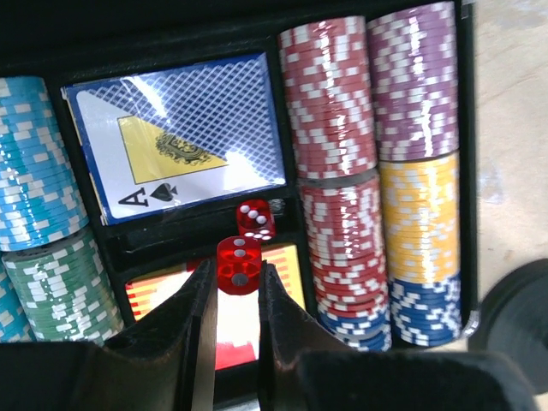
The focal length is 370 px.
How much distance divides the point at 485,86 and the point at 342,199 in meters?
0.131

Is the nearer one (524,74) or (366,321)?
(366,321)

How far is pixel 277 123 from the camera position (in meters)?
0.179

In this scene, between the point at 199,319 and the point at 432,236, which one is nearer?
the point at 199,319

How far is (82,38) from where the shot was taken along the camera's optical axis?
0.145m

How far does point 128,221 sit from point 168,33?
87 millimetres

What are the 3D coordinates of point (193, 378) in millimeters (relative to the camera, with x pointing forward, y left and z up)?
(70, 16, -34)

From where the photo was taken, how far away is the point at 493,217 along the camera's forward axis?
0.255 metres

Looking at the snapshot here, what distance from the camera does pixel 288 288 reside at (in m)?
0.203

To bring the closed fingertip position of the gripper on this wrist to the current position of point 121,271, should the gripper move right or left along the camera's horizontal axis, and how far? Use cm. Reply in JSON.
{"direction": "left", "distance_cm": 6.3}

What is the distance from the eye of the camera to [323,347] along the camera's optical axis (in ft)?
0.246

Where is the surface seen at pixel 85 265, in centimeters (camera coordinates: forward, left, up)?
(16.5, 8.7, -2.8)

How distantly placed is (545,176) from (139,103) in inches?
10.39

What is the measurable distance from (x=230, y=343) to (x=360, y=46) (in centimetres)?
16.4

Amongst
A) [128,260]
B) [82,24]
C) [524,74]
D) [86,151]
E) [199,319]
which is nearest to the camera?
[199,319]

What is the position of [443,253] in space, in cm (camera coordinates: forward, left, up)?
(19.5, -8.9, -2.5)

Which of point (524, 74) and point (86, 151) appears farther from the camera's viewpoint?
point (524, 74)

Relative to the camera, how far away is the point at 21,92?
14.0cm

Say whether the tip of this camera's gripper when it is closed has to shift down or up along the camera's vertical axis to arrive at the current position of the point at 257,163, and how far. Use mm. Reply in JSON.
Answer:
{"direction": "up", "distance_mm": 46}

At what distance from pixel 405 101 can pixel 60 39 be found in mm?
151

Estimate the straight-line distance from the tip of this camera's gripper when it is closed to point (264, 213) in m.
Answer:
0.044

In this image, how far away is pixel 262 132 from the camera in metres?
0.178

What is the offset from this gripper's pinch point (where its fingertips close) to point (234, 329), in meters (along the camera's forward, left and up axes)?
(0.054, 0.008, -0.043)

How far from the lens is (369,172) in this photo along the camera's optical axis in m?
0.178

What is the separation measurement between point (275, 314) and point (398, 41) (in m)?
0.138

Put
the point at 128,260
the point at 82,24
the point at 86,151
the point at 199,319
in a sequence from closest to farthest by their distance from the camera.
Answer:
the point at 199,319 < the point at 82,24 < the point at 86,151 < the point at 128,260

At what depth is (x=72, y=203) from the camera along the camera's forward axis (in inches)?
6.30
